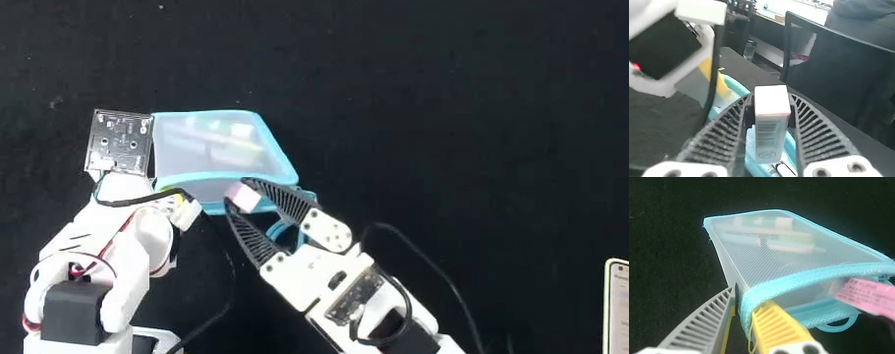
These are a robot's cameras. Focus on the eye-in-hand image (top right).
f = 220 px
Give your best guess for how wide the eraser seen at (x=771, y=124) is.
1.7 cm.
